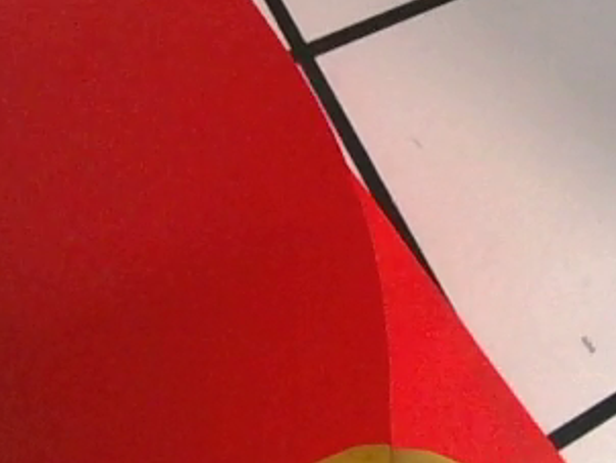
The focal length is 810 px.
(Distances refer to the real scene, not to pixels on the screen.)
Prompt: how far apart the spot at pixel (539, 117) and the spot at pixel (408, 258)
Response: about 0.05 m

Prompt: Range to the spot at pixel (56, 202)?
Response: about 0.17 m

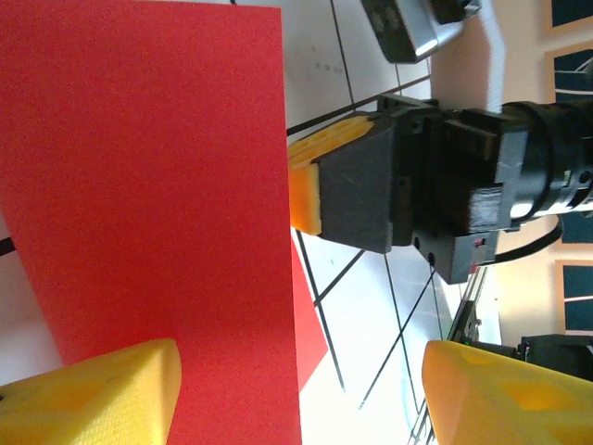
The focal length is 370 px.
Prompt: how far apart the spot at pixel (583, 250) and the spot at pixel (27, 397)
Response: about 0.78 m

Prompt: Range to the spot at pixel (27, 397)?
Response: about 0.06 m

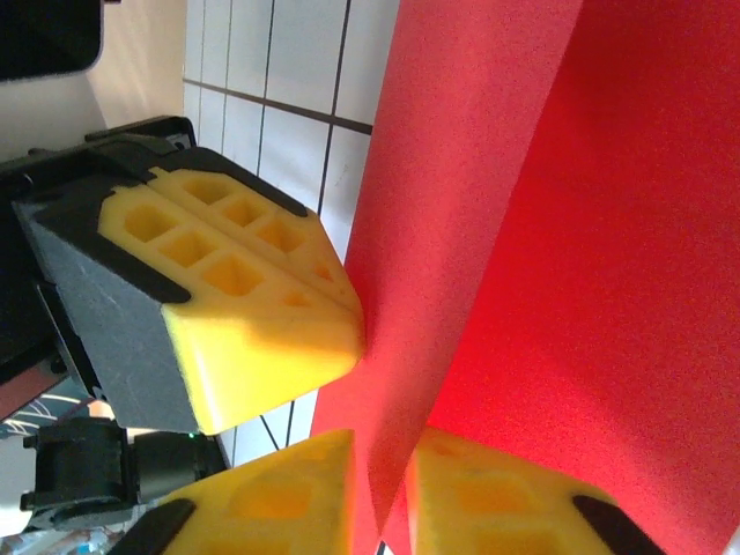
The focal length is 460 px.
Prompt: how far apart the spot at pixel (660, 441) and the spot at pixel (131, 473)
Response: about 0.43 m

Prompt: Range to the spot at pixel (660, 441)?
Response: about 0.09 m

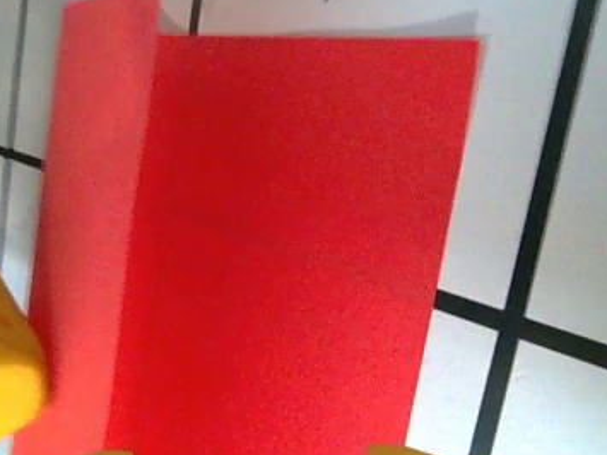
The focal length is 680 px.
Prompt: how far apart the spot at pixel (423, 106) and the spot at pixel (602, 423)
Response: about 0.06 m

Prompt: Range to the spot at pixel (575, 277)?
Response: about 0.12 m

